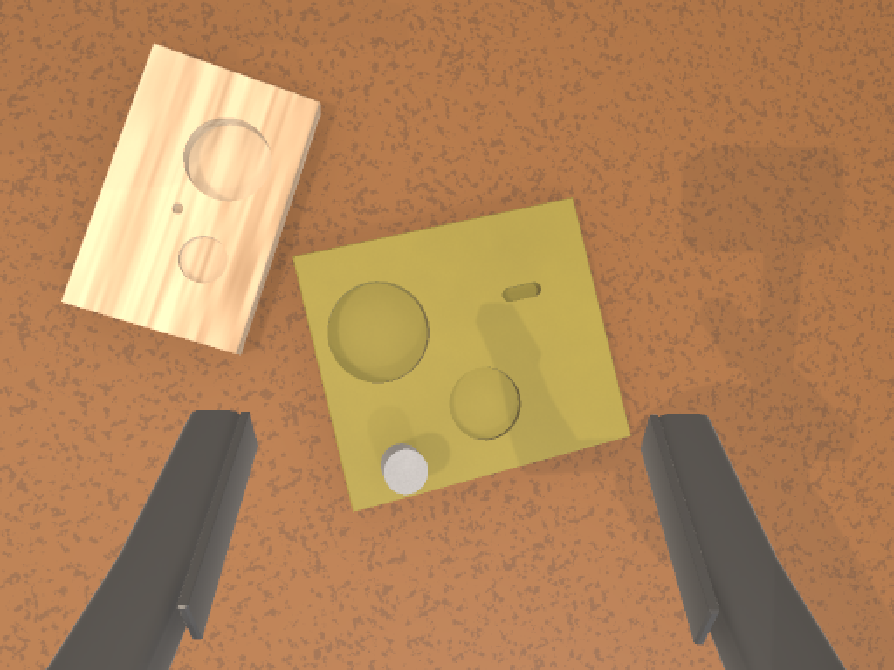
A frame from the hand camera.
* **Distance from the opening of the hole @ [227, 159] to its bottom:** 0.9 cm
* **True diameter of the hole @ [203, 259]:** 1.8 cm
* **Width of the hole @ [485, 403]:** 3.0 cm
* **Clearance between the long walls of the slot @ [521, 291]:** 0.6 cm
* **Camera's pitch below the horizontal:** 81°
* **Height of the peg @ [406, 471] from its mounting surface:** 2.1 cm
